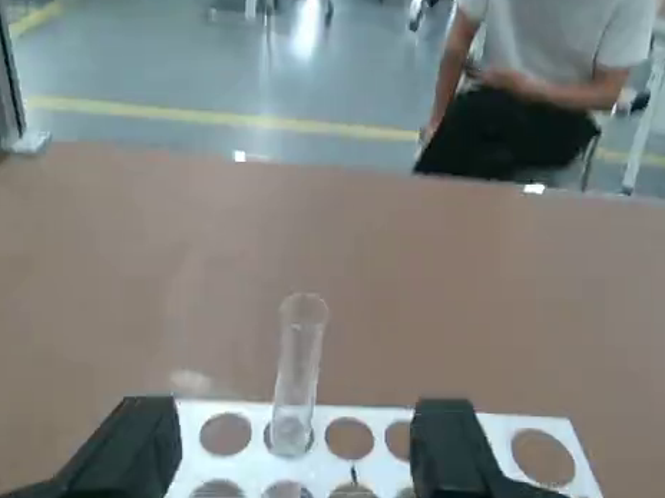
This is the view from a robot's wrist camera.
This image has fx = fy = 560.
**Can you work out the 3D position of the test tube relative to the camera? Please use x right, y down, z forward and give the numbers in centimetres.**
(-1.4, 5.2, 21.7)

